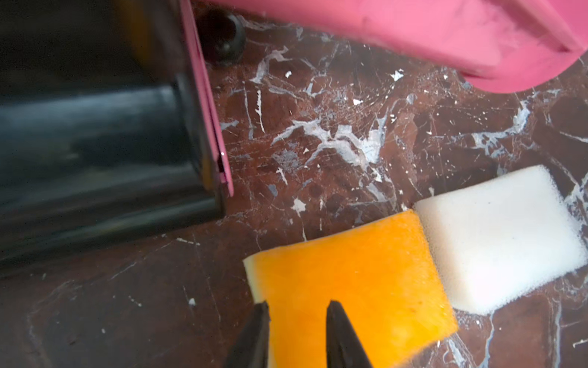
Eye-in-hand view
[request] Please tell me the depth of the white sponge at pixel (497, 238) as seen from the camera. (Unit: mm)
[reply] 168
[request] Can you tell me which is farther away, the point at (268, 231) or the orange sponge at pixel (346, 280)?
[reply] point at (268, 231)
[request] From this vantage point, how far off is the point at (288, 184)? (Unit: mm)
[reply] 174
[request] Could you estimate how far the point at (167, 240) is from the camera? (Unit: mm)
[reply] 150
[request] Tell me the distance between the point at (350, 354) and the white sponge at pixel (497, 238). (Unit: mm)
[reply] 157
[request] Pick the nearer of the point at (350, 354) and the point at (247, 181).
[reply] point at (350, 354)
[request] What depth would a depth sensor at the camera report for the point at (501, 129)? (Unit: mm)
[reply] 228
